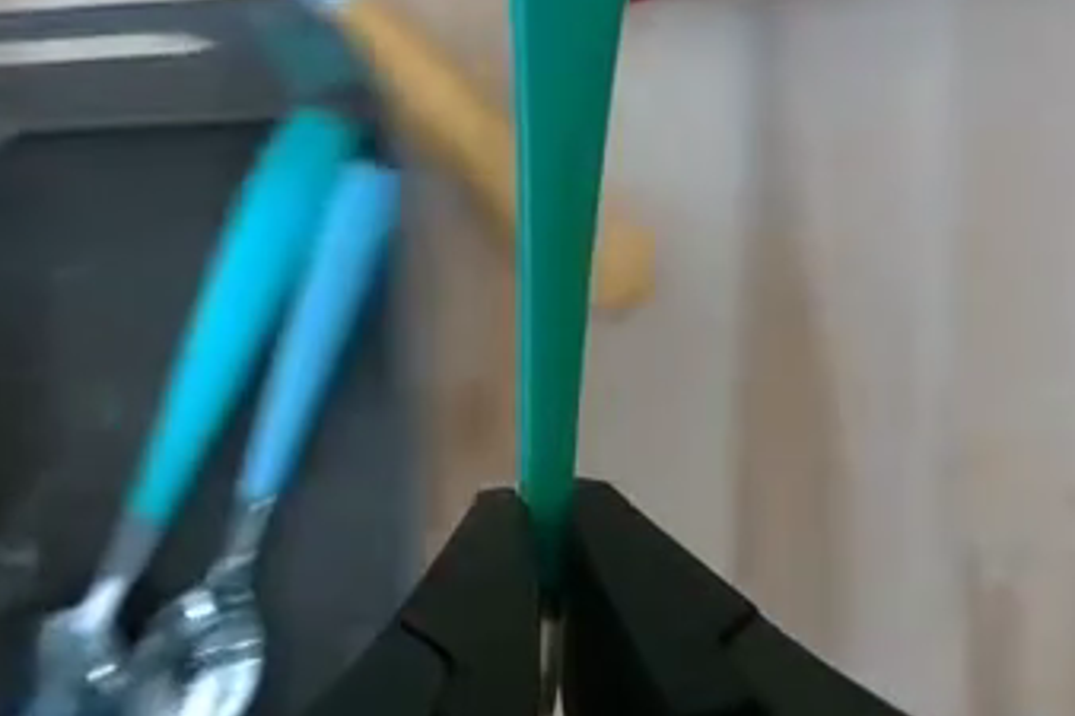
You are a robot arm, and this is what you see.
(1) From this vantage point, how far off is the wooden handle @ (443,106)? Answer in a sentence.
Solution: From where the picture was taken, the wooden handle @ (443,106) is about 0.248 m away.
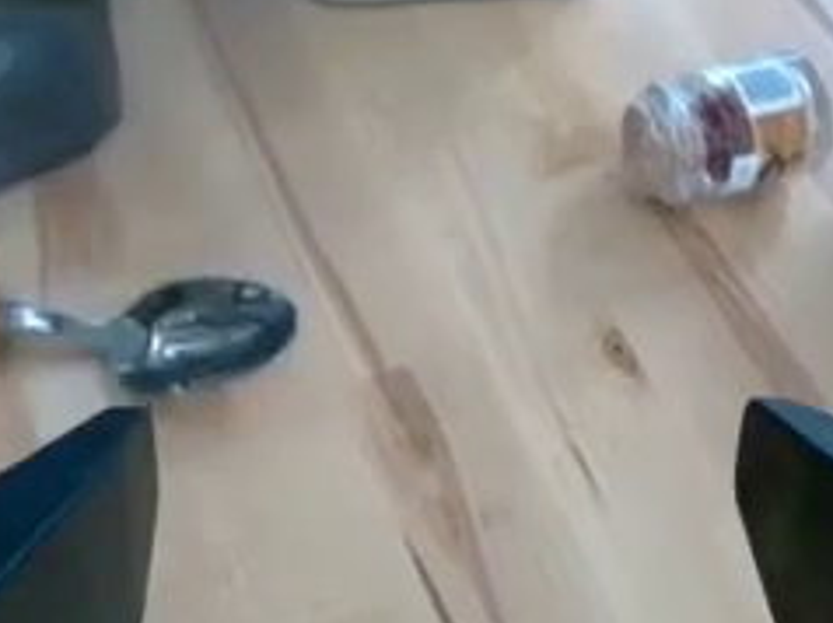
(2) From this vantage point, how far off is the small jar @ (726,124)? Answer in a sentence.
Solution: From where the picture was taken, the small jar @ (726,124) is about 0.350 m away.
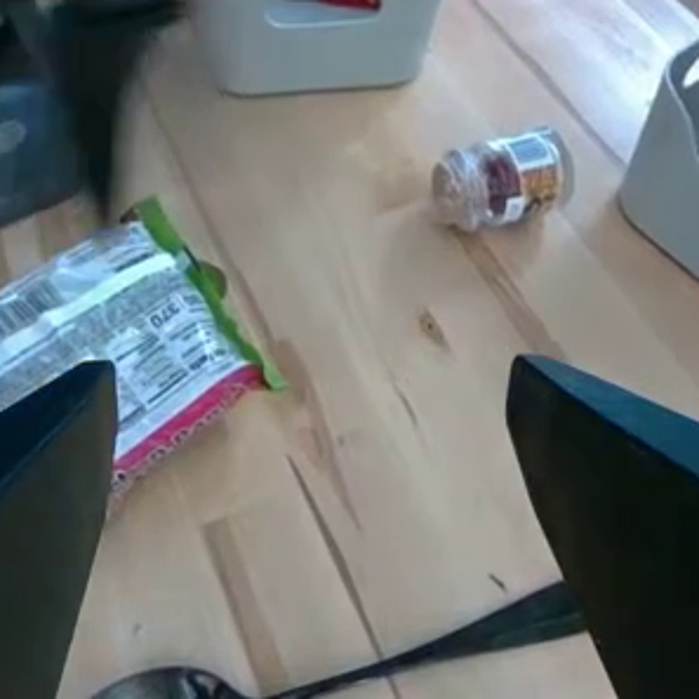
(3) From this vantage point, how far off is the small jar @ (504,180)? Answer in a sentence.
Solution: From where the picture was taken, the small jar @ (504,180) is about 0.351 m away.
